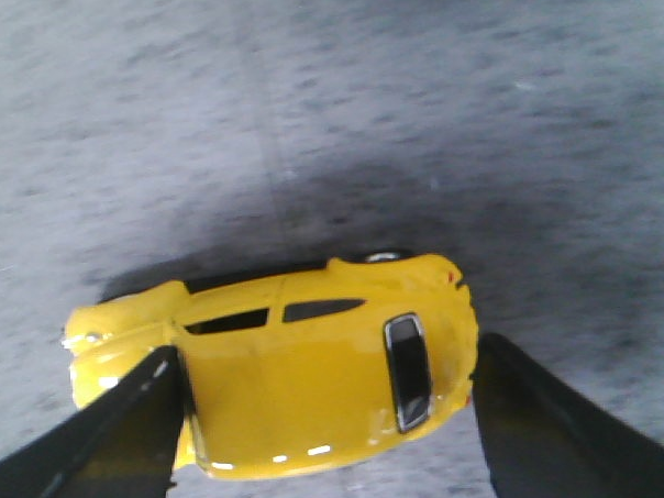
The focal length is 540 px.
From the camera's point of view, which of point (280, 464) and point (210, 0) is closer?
point (280, 464)

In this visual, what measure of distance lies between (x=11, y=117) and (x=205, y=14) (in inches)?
2.24

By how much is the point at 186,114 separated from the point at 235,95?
1.4cm

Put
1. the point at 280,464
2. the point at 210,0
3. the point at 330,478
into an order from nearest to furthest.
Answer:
the point at 280,464 < the point at 210,0 < the point at 330,478

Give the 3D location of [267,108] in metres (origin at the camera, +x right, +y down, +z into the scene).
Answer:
(-0.017, -0.036, 0.139)

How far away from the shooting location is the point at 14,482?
0.068m

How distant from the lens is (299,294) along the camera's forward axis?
0.113 m

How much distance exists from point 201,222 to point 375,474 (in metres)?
0.087

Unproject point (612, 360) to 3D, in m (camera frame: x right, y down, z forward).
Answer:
(0.076, 0.030, 0.151)

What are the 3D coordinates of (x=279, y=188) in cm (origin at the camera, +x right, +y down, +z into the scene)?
(-1.4, -1.6, 14.2)

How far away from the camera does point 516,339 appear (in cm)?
15.0

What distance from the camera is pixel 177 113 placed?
0.139 meters

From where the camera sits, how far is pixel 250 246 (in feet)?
0.477

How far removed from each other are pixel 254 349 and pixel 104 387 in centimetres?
3.8

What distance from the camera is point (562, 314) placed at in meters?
0.148

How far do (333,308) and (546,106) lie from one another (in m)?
0.078

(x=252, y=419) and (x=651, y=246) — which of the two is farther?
(x=651, y=246)

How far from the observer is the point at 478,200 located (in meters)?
0.143

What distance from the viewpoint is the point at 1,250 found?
0.146 m

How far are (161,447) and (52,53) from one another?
10.1 cm

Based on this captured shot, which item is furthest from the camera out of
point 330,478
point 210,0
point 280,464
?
point 330,478

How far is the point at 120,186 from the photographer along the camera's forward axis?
14.2 centimetres

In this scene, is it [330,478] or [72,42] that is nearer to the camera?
[72,42]
